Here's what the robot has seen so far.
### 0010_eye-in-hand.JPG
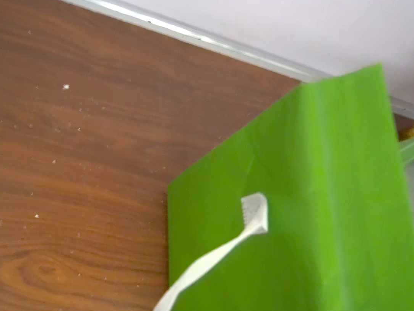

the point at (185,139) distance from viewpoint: 40.8 cm
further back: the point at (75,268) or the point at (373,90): The point at (75,268)
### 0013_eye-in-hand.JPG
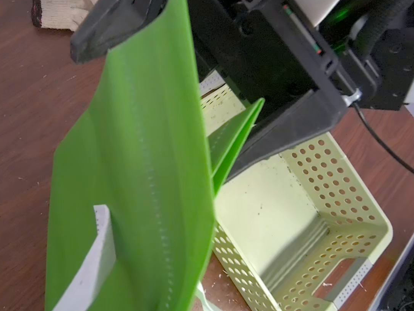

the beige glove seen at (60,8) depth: 35.5 cm
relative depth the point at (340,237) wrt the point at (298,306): 9.4 cm
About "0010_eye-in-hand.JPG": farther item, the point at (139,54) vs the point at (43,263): The point at (139,54)
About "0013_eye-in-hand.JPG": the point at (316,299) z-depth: 34.7 cm
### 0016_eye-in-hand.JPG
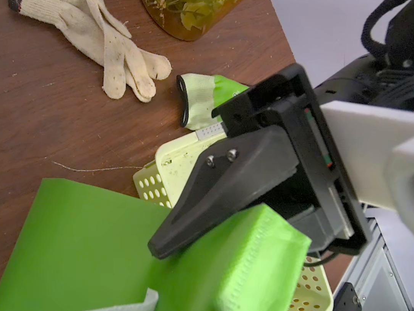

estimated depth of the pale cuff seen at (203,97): 41.7 cm
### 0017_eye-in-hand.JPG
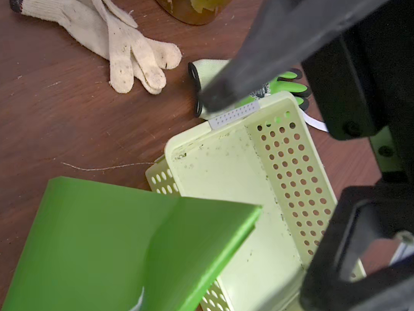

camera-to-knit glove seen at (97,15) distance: 30.9 cm
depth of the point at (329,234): 12.5 cm
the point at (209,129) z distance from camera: 29.2 cm
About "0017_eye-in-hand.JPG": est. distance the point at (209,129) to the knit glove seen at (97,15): 19.4 cm
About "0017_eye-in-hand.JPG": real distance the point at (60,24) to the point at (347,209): 33.3 cm
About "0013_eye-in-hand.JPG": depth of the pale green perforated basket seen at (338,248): 41.8 cm
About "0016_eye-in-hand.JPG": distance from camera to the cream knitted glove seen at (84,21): 31.3 cm
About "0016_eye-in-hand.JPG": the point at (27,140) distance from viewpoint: 25.1 cm
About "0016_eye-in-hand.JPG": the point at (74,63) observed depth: 30.6 cm
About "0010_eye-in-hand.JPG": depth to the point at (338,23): 49.4 cm
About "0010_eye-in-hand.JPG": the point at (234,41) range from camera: 51.9 cm
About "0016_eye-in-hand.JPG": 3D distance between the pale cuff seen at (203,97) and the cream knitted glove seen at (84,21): 19.5 cm
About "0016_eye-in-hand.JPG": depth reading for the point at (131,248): 13.4 cm
